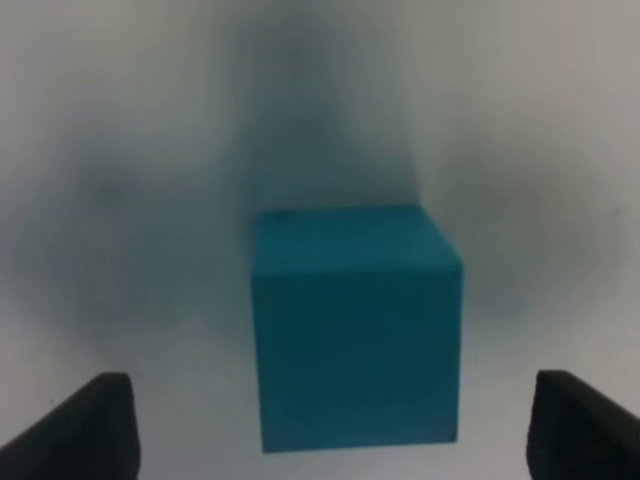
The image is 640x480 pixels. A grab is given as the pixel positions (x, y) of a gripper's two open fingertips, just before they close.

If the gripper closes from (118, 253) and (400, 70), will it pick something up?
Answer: No

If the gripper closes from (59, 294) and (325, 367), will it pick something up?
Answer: No

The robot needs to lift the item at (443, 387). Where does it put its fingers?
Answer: [[221, 311], [481, 305]]

